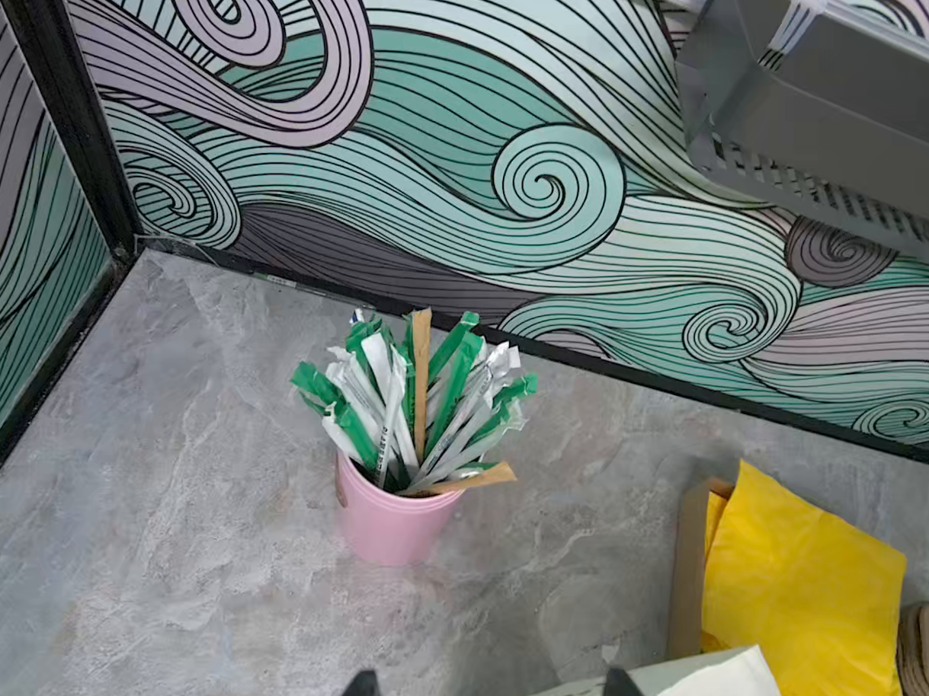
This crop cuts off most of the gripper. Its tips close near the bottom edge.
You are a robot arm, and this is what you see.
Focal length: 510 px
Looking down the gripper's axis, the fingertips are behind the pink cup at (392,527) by 24 centimeters.
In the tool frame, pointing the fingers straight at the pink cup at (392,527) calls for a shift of 8 centimeters to the left and 17 centimeters down.
